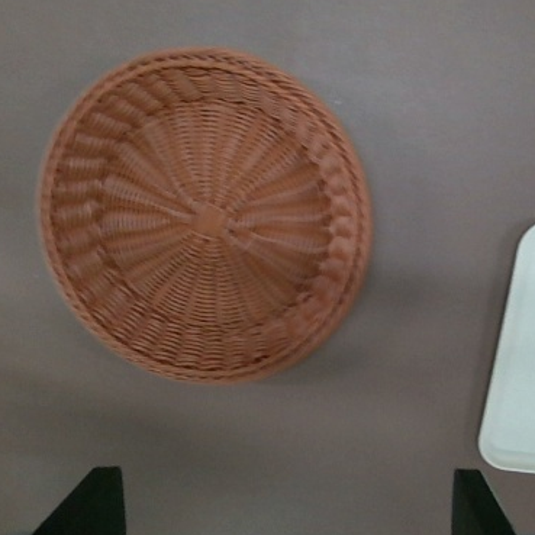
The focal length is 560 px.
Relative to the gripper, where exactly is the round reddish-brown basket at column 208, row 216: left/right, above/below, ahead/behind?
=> 4.1 inches left, then 2.6 inches up, then 15.0 inches forward
